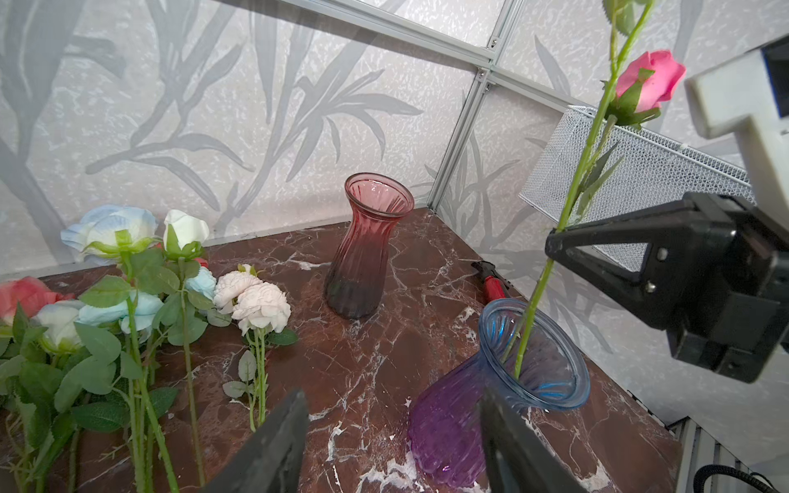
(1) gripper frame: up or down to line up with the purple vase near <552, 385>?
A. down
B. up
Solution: A
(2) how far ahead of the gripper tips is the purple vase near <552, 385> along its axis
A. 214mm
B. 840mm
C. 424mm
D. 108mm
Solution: D
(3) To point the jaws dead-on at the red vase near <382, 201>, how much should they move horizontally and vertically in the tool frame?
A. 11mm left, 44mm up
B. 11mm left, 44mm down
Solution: B
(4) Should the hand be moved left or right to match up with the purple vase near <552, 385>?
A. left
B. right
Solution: B
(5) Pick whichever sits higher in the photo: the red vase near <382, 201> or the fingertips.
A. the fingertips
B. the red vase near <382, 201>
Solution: B
